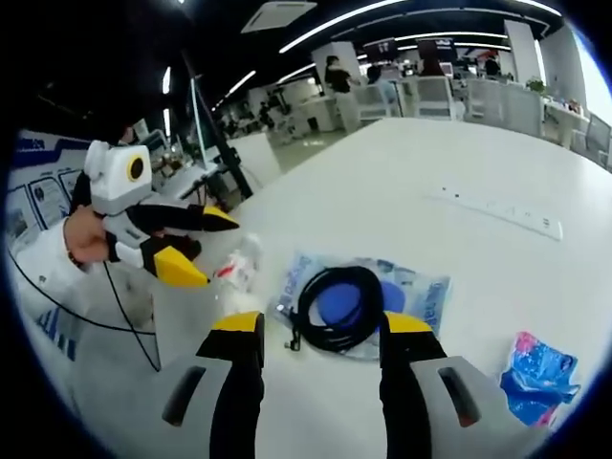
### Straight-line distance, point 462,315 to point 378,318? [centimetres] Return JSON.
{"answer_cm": 10.1}

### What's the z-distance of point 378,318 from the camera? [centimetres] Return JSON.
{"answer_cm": 18.9}

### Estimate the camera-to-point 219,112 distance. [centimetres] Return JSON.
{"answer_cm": 424.0}

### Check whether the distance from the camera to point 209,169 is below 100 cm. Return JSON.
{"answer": true}

